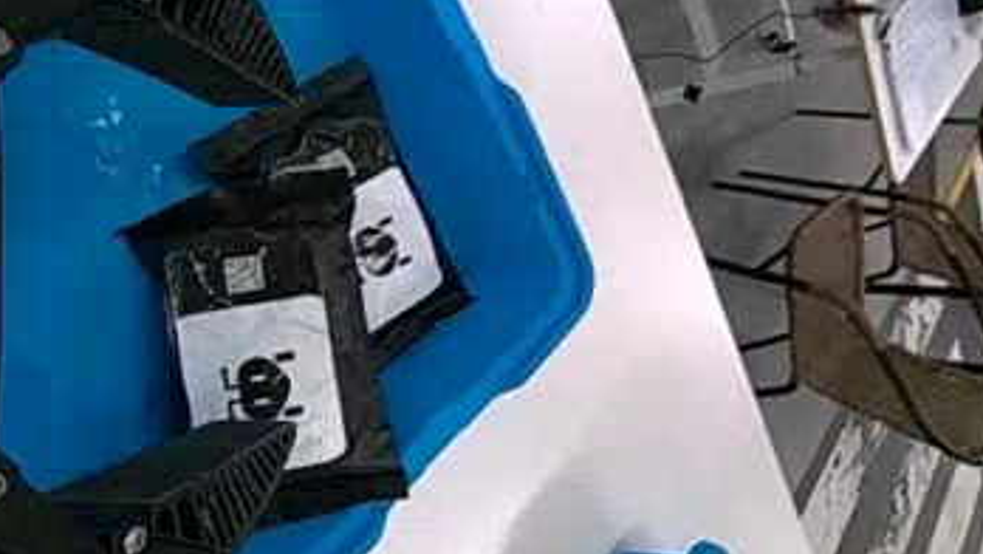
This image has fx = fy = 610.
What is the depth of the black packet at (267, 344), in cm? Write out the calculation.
True size ≈ 13.5 cm
Edges: (233, 188), (306, 516)
Size in the image = √((306 - 233)² + (516 - 188)²) = 336 px
Distance from the camera = focal length × true size / size in the image = 610 × 13.5 / 336 = 24.5 cm
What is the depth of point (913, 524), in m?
3.29
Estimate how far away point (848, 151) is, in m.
2.58
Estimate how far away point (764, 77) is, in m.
1.12
